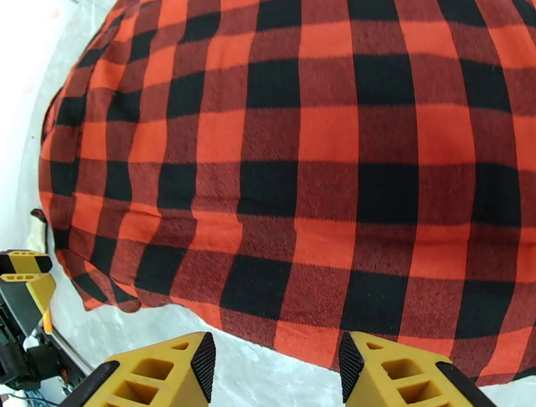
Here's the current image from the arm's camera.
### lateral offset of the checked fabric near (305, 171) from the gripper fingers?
1.7 cm right

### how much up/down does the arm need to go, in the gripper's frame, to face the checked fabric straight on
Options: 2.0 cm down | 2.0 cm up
2.0 cm up

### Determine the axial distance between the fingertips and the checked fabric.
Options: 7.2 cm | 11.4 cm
11.4 cm

